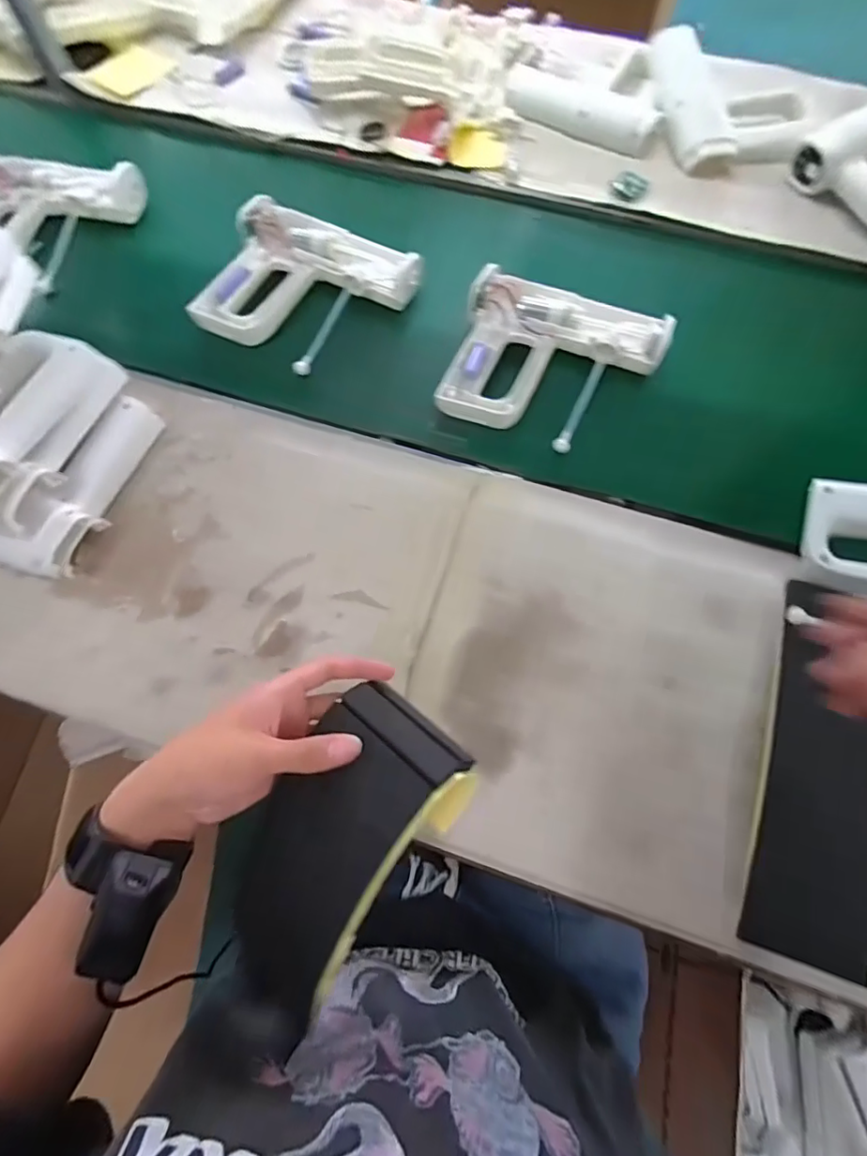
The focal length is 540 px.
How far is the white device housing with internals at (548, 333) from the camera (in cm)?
58.2
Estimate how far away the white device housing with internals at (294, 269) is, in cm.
61.8
